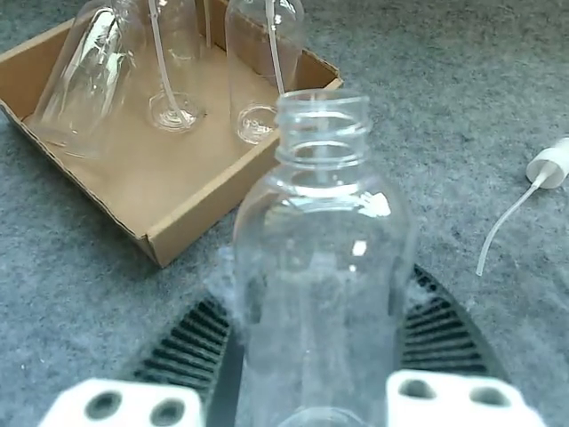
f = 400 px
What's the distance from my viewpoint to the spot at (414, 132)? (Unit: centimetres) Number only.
28.7

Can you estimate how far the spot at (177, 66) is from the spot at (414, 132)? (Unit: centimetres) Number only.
17.9

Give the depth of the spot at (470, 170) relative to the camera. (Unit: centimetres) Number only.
27.4

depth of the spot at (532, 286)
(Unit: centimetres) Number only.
23.6

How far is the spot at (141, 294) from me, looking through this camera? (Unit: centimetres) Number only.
21.4

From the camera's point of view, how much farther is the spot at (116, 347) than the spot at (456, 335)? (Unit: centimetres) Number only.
10.9

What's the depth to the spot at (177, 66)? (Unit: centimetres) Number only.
29.5

